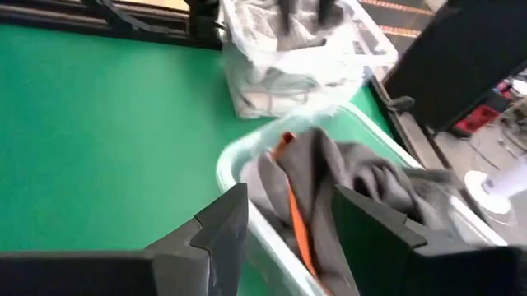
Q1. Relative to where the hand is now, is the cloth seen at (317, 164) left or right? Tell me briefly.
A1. Right, as far as I can tell.

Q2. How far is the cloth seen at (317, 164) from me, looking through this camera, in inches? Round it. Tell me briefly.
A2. Roughly 9 inches from the viewpoint.

